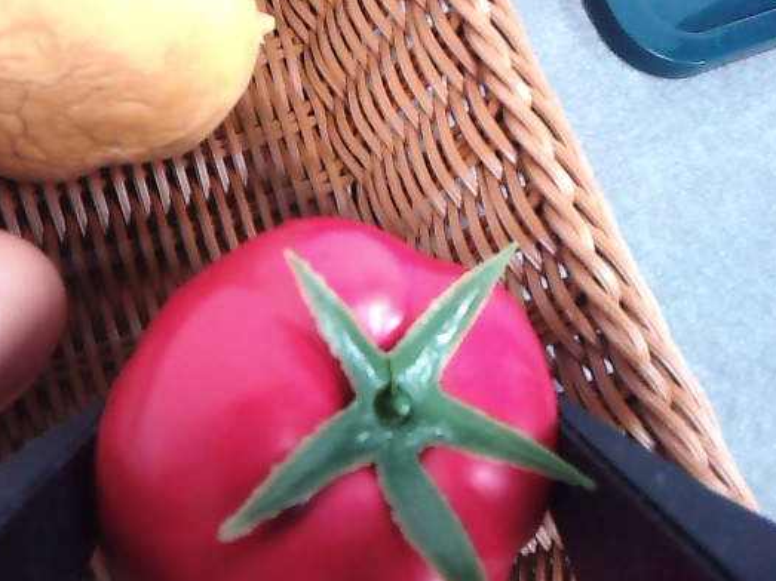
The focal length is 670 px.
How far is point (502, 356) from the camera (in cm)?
10.4
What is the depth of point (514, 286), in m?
0.146
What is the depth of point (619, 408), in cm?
12.9
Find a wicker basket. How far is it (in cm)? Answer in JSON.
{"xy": [468, 117], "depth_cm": 14.8}
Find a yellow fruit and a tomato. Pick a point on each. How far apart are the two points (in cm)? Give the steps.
Yellow fruit: at (37, 25), depth ≈ 12.6 cm
Tomato: at (334, 486), depth ≈ 8.9 cm
Difference in the image plane ≈ 9.1 cm
Depth difference = 12.6 − 8.9 = 3.7 cm
Straight-line distance = √(difference in the image plane² + depth difference²) = √(9.1² + 3.7²) = 9.8 cm
